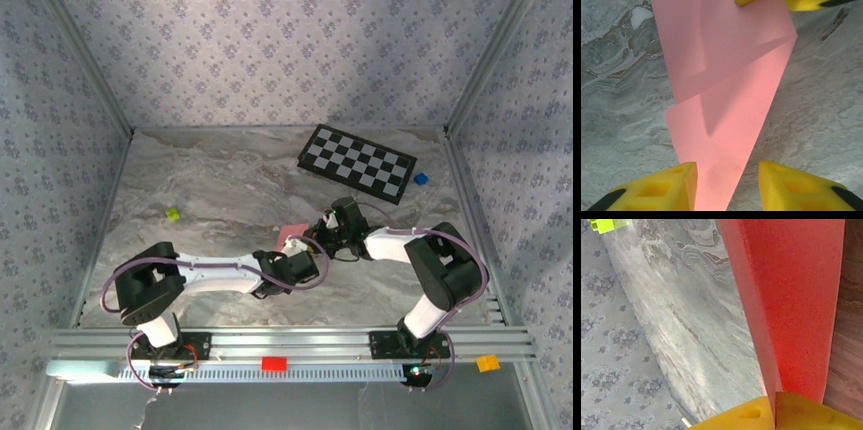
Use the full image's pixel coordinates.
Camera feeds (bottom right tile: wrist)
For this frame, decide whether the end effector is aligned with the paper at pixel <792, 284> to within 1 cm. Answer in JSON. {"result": false}
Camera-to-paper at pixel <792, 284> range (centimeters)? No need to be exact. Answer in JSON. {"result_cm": 11}
